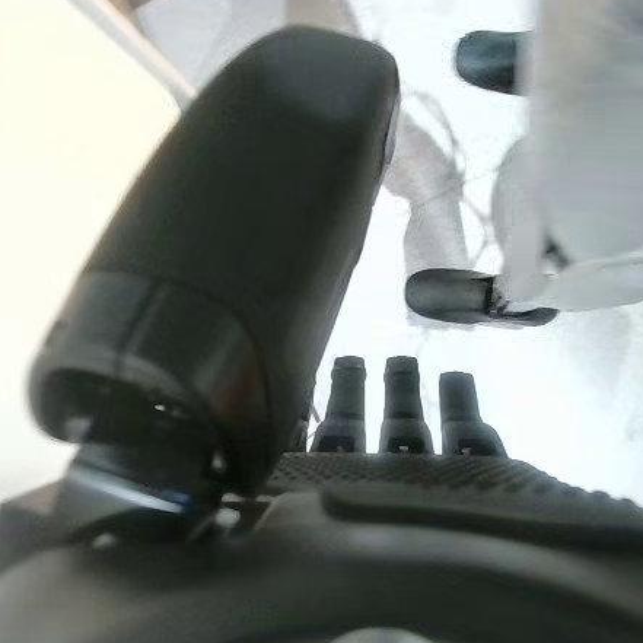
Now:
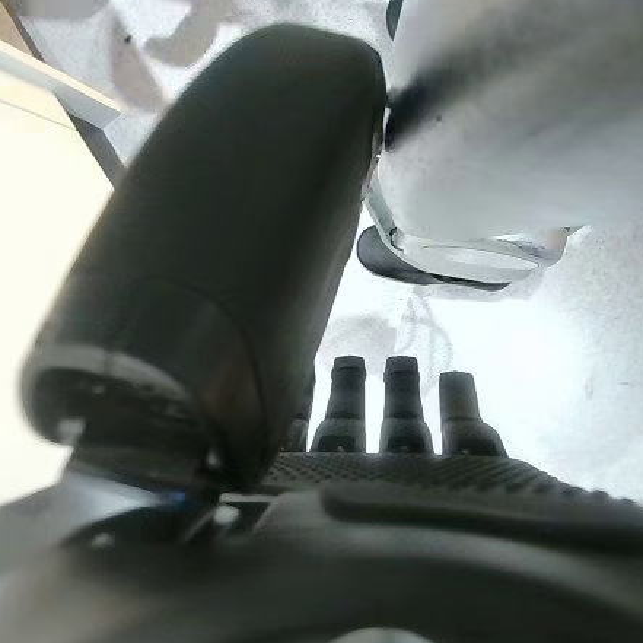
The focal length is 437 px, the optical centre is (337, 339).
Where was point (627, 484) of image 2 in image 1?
out of view
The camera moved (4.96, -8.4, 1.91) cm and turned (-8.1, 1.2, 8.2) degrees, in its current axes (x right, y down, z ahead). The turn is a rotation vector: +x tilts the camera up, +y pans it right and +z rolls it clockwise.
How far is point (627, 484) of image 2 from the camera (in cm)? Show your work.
In image 1: out of view, so can't triangulate
Depth ≈ 59.0 cm
